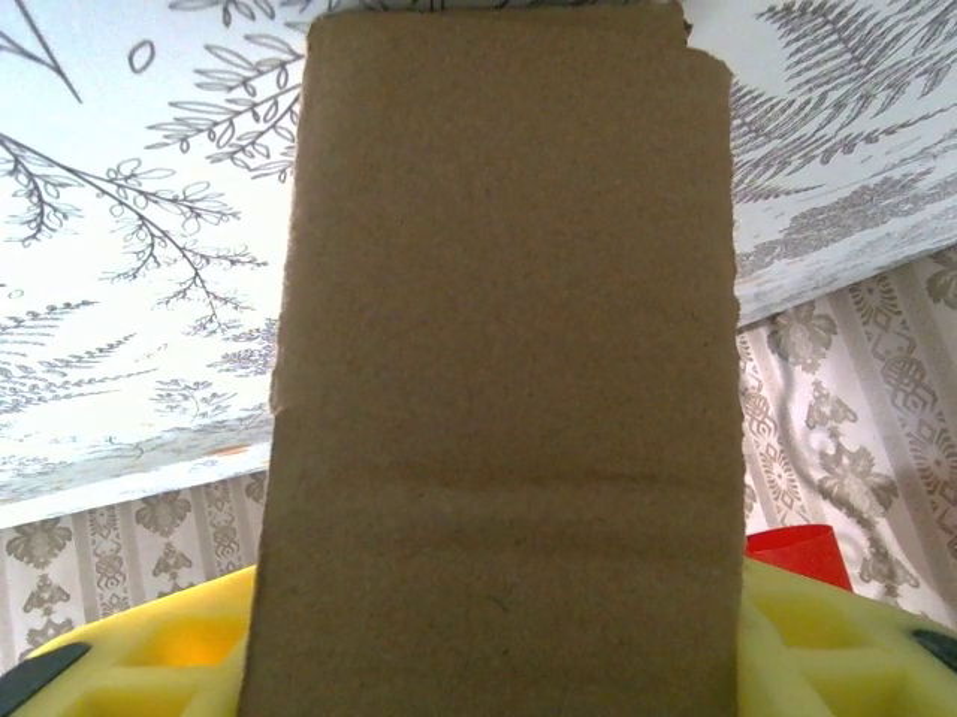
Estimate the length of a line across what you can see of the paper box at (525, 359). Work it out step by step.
True size ≈ 5.2 cm
Opposite edges: (277, 359), (737, 359)
Apparent size = 737 - 277 = 460 px
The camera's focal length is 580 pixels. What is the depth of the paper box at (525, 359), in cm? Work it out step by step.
Distance = focal length · true size / apparent size = 580 · 5.2 / 460 = 6.6 cm
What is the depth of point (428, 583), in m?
0.06
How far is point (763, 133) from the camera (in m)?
0.14
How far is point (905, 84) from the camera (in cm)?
13.0
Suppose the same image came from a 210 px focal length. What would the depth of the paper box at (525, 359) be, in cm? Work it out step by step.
Distance = focal length · true size / apparent size = 210 · 5.2 / 460 = 2.4 cm
